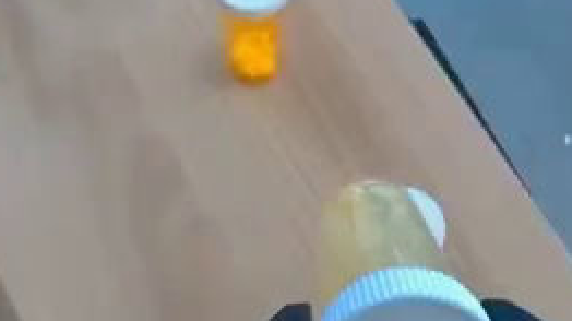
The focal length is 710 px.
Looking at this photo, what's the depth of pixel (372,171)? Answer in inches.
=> 11.3 inches
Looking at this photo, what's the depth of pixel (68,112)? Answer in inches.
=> 11.4 inches
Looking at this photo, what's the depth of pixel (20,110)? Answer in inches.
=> 11.4 inches
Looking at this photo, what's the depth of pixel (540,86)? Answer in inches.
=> 55.2 inches
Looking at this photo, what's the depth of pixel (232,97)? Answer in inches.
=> 11.6 inches
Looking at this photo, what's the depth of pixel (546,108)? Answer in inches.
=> 54.6 inches
